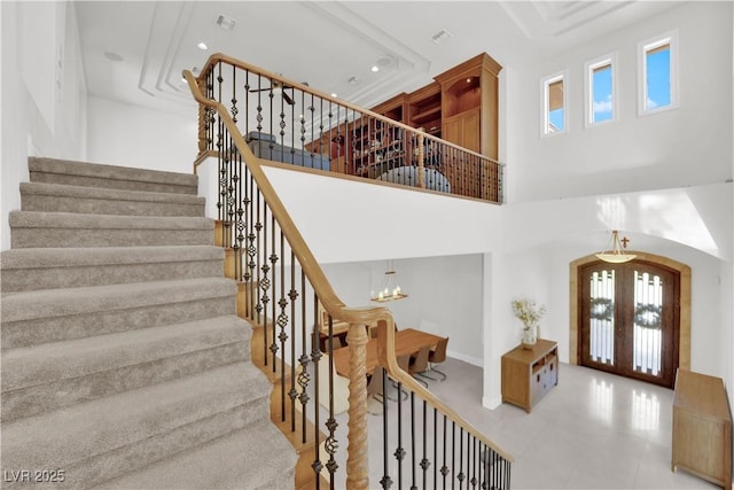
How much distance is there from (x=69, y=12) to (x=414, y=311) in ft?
27.3

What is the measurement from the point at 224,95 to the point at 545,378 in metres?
8.82

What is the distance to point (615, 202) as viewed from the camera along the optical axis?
13.8 feet

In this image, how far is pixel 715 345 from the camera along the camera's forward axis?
5.25m

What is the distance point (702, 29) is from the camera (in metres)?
4.36

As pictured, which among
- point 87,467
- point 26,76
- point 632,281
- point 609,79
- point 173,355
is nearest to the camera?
point 87,467

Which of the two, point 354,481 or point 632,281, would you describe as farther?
point 632,281

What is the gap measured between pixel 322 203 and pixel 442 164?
282cm

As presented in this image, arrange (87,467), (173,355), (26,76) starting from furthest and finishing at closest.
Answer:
(26,76) → (173,355) → (87,467)

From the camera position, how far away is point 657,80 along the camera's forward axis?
4.79 meters

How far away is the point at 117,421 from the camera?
1.28 metres

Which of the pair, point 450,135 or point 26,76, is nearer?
point 26,76

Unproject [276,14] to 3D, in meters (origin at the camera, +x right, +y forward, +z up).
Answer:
(-1.35, 4.83, 3.46)

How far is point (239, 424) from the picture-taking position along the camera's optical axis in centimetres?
154

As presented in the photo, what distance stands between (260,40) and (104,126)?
14.1 ft

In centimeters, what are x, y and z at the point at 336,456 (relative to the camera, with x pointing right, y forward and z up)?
(-41, 432, -283)

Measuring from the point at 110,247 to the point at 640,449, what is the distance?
6.42m

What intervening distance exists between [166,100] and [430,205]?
665 centimetres

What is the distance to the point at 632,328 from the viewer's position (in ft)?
20.4

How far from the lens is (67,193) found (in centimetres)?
227

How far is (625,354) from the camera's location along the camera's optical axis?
6.29 meters

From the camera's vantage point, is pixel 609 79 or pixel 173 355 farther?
pixel 609 79

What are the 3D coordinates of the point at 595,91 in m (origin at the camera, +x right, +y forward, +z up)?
(3.80, 5.35, 2.55)
